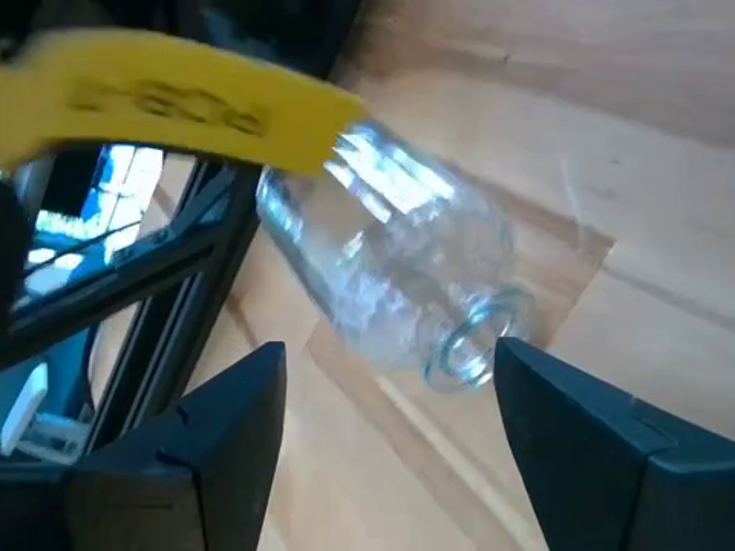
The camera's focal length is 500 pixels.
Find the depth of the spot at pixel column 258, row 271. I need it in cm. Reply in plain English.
The distance between the lens and the spot at pixel column 258, row 271 is 27.6cm.
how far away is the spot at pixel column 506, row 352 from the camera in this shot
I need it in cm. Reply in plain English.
The camera is separated from the spot at pixel column 506, row 352 by 10.0cm.
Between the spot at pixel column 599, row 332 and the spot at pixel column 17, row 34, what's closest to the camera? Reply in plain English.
Comparing the spot at pixel column 599, row 332 with the spot at pixel column 17, row 34, the nearer to the camera is the spot at pixel column 17, row 34.
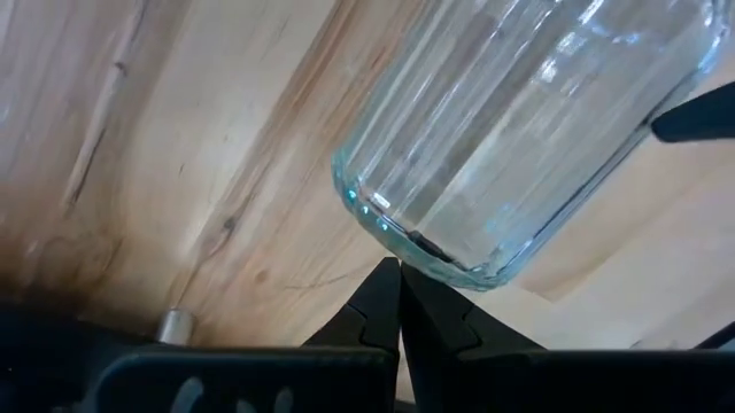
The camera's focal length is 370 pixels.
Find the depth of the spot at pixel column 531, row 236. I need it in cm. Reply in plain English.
The distance between the lens and the spot at pixel column 531, row 236 is 15.5cm.
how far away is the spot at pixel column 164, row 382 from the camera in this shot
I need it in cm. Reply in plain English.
The camera is separated from the spot at pixel column 164, row 382 by 3.4cm.
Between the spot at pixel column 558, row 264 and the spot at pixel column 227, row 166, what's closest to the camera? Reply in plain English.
Comparing the spot at pixel column 558, row 264 with the spot at pixel column 227, row 166, the nearer to the camera is the spot at pixel column 227, row 166.
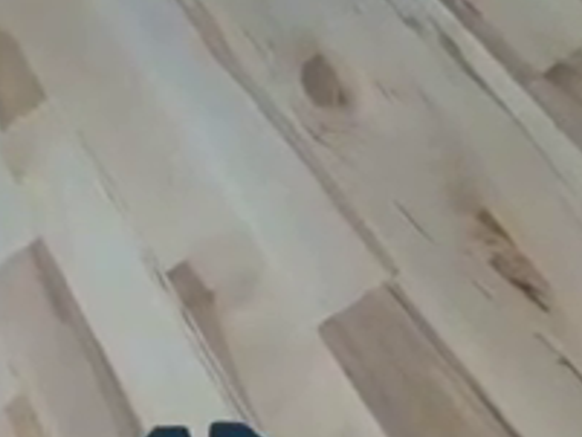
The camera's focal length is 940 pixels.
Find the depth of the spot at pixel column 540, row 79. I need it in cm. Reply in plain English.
The distance between the lens and the spot at pixel column 540, row 79 is 44.3cm.
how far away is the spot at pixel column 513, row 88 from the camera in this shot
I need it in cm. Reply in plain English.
The camera is separated from the spot at pixel column 513, row 88 by 44.4cm.
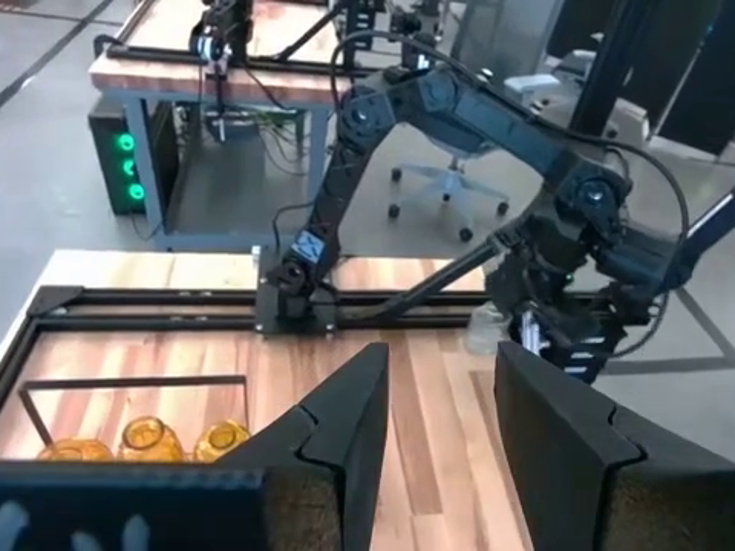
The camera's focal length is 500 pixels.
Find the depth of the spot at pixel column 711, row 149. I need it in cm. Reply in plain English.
The distance between the lens and the spot at pixel column 711, row 149 is 372.8cm.
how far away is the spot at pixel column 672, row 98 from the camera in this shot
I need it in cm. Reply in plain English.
The camera is separated from the spot at pixel column 672, row 98 by 357.0cm.
